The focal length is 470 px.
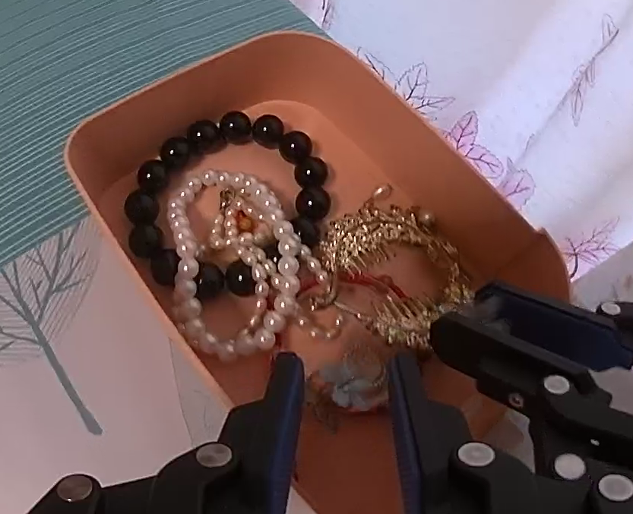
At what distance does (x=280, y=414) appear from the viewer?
96mm

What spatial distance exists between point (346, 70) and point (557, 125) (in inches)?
6.68

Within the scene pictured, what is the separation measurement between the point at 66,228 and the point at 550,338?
20.0 centimetres

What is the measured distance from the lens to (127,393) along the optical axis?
0.544ft

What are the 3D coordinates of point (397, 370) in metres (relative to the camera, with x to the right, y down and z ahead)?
(0.021, 0.029, 0.116)

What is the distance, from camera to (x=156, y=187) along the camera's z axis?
0.631 ft

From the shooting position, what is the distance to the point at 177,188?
201 millimetres

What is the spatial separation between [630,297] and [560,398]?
20.1cm

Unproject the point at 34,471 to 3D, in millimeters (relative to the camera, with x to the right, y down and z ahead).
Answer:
(-112, 85, 145)

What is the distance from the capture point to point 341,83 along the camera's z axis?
209mm

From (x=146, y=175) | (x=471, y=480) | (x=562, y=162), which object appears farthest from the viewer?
(x=562, y=162)

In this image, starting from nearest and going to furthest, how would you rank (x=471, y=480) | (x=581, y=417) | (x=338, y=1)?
(x=471, y=480) → (x=581, y=417) → (x=338, y=1)

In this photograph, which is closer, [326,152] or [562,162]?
[326,152]

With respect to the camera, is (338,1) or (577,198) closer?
(577,198)

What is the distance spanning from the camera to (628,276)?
0.249 meters

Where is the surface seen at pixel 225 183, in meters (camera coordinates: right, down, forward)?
(-0.040, -0.032, 0.199)

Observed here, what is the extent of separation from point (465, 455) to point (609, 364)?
8.1 cm

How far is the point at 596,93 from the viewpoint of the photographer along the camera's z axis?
23.9 centimetres

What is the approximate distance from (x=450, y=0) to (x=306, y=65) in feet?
0.597

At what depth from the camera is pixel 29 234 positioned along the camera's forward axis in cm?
18.3

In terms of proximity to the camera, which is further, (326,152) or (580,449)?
(326,152)

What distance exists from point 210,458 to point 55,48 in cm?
26.0

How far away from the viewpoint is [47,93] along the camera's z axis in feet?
0.706
